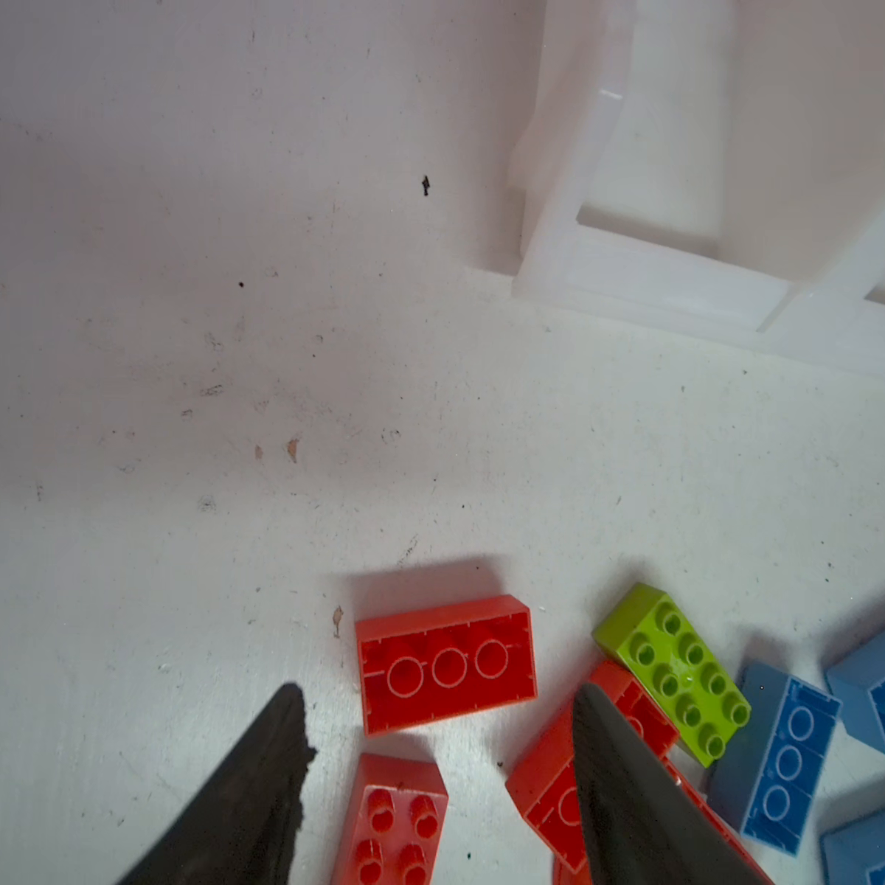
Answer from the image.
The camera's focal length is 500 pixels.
**How far in front of the tool tip does the red brick at (447, 665) sit along the gripper's axis, ignoring sideways offset?
A: 4 cm
B: 7 cm
C: 12 cm**
B

